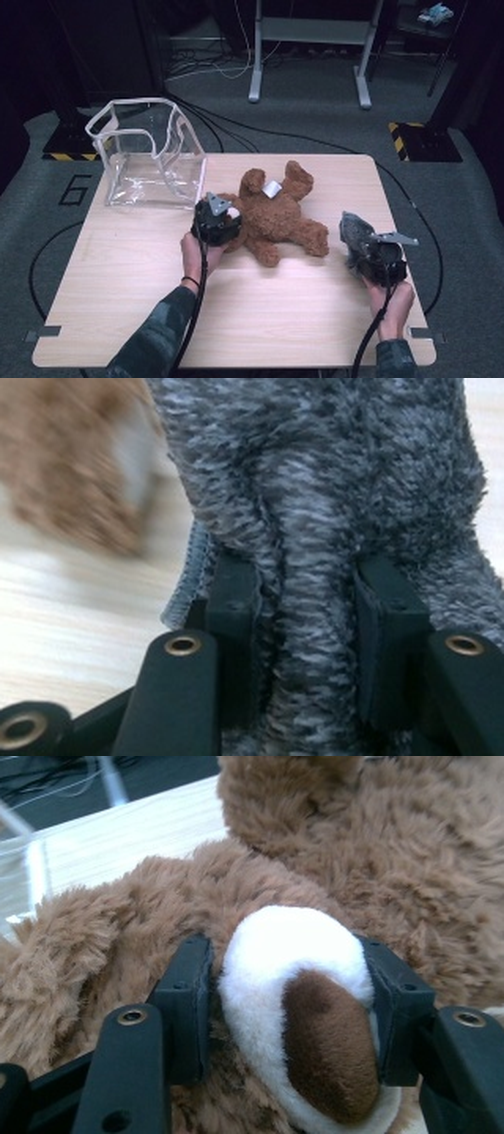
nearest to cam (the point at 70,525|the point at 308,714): point at 308,714
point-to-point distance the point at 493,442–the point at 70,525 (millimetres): 194
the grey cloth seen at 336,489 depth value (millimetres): 88
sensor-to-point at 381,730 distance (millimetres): 88
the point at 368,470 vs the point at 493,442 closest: point at 368,470
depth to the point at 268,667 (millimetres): 86
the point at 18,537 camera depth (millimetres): 190
